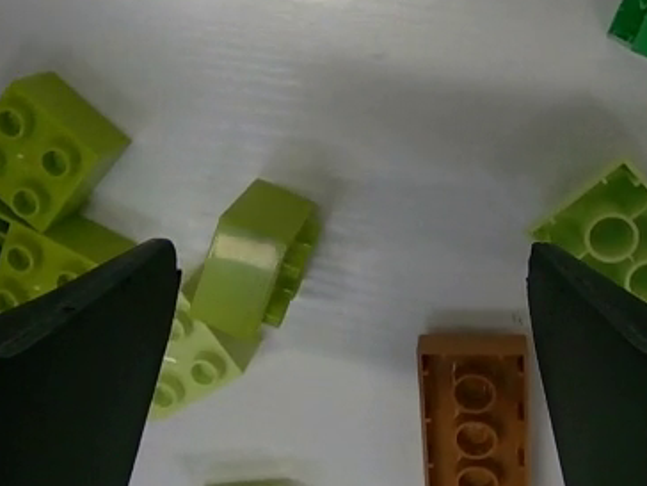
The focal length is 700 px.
**Question:** Give the pixel coordinates of an orange-brown brick. Return JSON.
**Answer:** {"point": [473, 431]}

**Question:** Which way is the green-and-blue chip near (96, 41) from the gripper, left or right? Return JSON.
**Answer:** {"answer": null}

